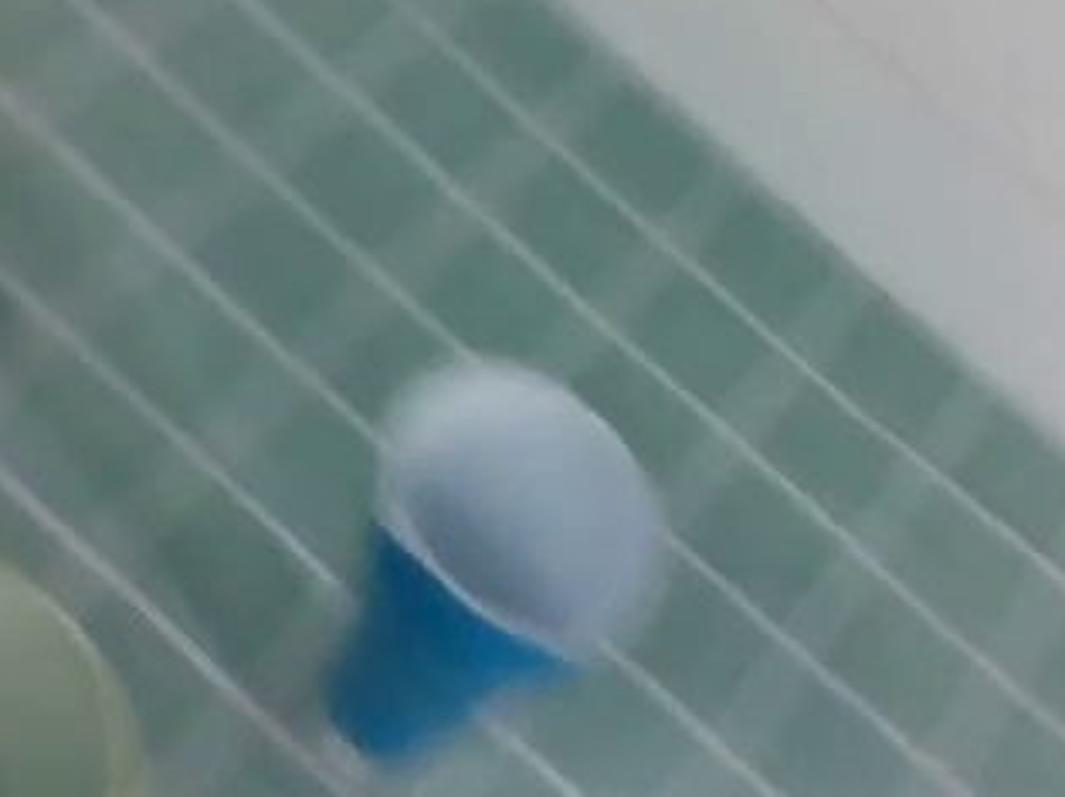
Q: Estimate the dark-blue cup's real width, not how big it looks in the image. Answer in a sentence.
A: The true width of the dark-blue cup is 2.1 in.
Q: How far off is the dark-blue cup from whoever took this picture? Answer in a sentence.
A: Along the camera's viewing axis, the dark-blue cup is 16.2 in out.
